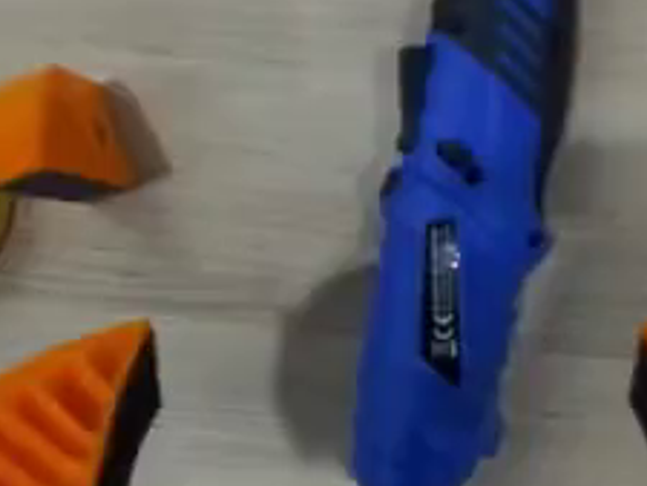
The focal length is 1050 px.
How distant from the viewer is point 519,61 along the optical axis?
326 millimetres

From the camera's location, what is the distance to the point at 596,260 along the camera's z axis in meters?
0.361

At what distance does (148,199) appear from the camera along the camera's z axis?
0.377 meters

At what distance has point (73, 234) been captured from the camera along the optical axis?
38.0 centimetres

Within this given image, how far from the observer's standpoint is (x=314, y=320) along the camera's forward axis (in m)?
0.371

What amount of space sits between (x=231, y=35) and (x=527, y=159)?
11.6cm

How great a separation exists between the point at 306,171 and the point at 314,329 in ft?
0.183

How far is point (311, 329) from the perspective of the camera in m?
0.371

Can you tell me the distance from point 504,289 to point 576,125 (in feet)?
0.233

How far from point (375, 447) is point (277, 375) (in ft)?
0.187

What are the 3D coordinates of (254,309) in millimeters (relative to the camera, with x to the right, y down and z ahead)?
(-24, 24, 373)

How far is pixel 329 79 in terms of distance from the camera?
37.0 cm

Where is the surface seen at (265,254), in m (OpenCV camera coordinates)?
(-0.020, 0.004, 0.373)

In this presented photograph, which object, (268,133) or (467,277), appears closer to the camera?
(467,277)

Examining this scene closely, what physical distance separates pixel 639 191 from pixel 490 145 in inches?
2.69

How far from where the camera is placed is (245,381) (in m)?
0.374

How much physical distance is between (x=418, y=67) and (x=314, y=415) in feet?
0.415

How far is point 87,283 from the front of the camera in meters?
0.380

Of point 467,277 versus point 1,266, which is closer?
point 467,277

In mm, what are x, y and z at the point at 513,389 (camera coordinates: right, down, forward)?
(66, 51, 363)
